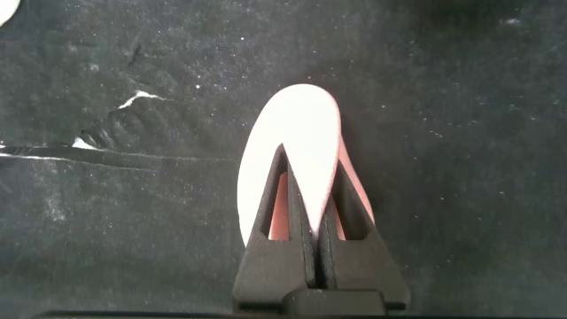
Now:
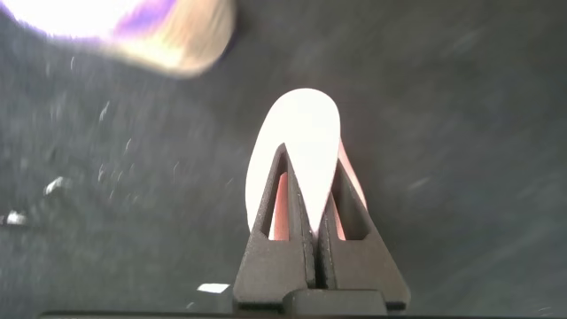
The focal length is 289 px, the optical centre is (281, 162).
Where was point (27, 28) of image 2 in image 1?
out of view
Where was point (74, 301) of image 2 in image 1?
[154, 260]
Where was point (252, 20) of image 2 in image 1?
out of view
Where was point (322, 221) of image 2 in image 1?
on the gripper
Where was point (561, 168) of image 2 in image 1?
out of view
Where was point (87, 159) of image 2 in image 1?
[181, 62]
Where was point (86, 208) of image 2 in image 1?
[175, 136]
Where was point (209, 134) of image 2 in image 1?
[367, 28]
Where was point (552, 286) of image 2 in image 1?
out of view
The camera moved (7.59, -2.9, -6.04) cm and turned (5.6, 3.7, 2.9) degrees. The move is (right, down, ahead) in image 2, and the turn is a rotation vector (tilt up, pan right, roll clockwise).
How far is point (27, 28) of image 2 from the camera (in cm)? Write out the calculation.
Same point in image 1: out of view, so can't triangulate
Estimated depth: about 18.2 cm
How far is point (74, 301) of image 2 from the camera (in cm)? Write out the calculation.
Same point in image 1: (154, 260)
Lens distortion: small
Without the rotation = (154, 260) rotated by (-5.6, -3.7, -2.9) degrees = (132, 304)
Shift in x = 132 - 74 = 58 px
Pixels from centre = 132 - 281 = -149 px
Depth = (focal length * move right - pixels from centre * move ahead) / shift = (289 * 7.59 - (-149) * (-6.04)) / 58 = (2193.51 - 899.96) / 58 = 1293.55 / 58 = 22.3 cm
